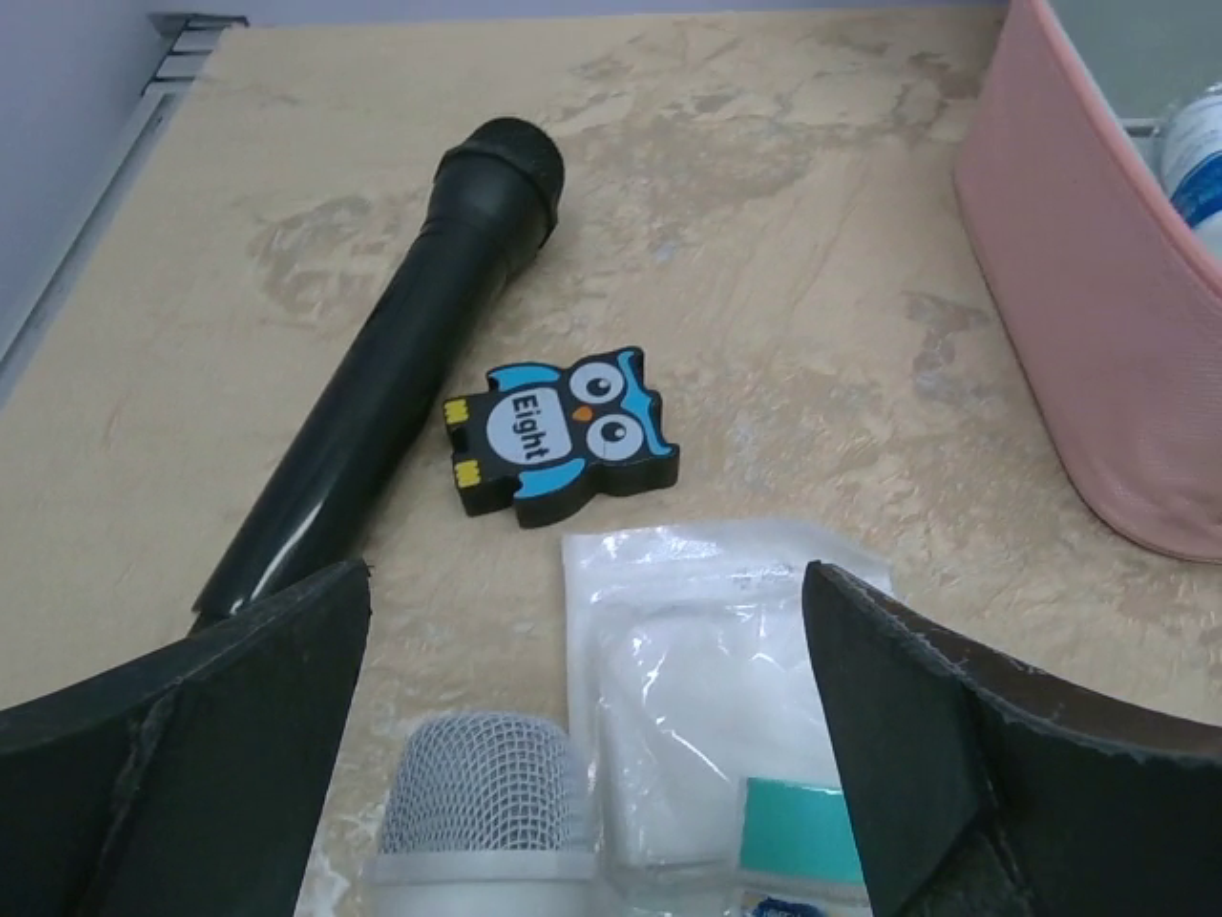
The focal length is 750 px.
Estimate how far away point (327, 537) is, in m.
0.210
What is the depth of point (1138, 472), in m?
0.212
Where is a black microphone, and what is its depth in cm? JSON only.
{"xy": [499, 182], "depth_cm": 27.0}
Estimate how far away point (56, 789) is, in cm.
6.6
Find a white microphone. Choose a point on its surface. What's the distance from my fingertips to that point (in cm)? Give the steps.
Where the fingertips would meet: at (582, 588), depth ≈ 14.8 cm
White microphone: at (485, 830), depth ≈ 14.4 cm
Ahead = object depth − fingertip depth = 14.4 − 14.8 = -0.4 cm
Right of the fingertips ≈ -1.9 cm
Down from the fingertips ≈ 4.7 cm
Distance = √(ahead² + right² + down²) = √((-0.4)² + (-1.9)² + 4.7²) = 5.1 cm
